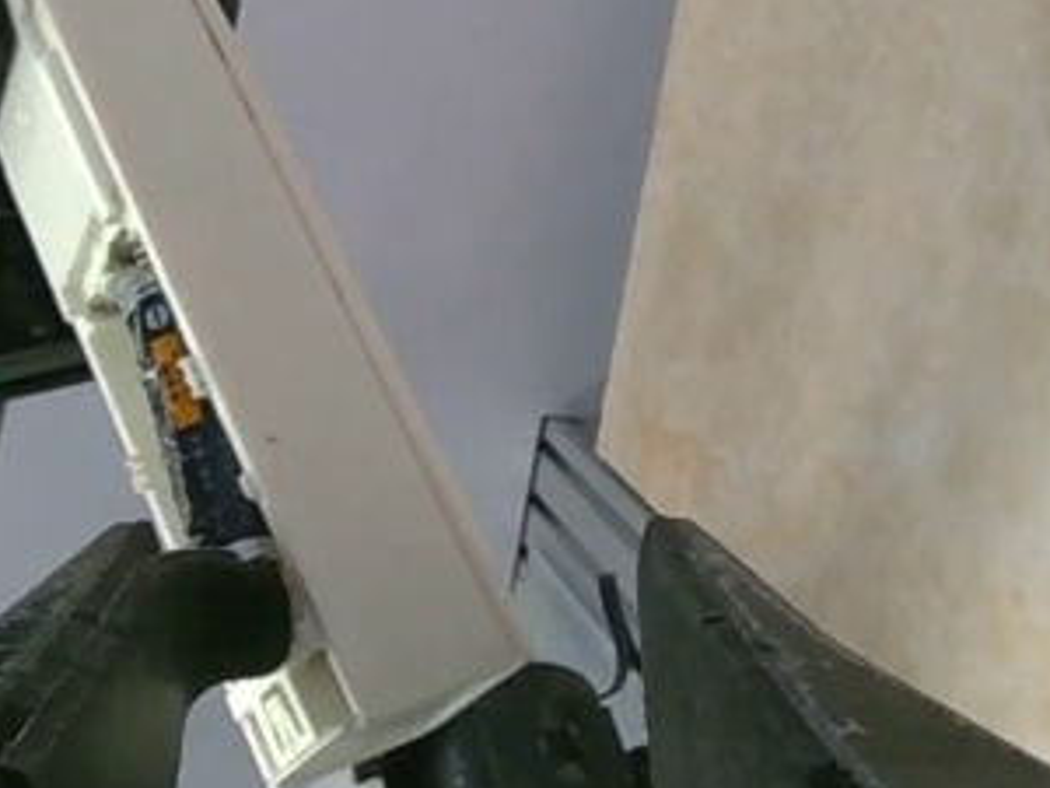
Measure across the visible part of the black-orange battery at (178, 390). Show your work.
Actual size ≈ 3.2 cm
Opposite edges: (136, 270), (234, 548)
Size in the image = √((234 - 136)² + (548 - 270)²) = 295 px
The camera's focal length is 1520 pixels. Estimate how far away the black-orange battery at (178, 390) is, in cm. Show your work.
Distance from the camera = focal length × actual size / size in the image = 1520 × 3.2 / 295 = 16.5 cm
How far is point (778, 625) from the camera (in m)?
0.112
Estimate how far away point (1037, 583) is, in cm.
42.9
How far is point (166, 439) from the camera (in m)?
0.162
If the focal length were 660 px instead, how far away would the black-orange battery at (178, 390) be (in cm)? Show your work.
Distance from the camera = focal length × actual size / size in the image = 660 × 3.2 / 295 = 7.2 cm
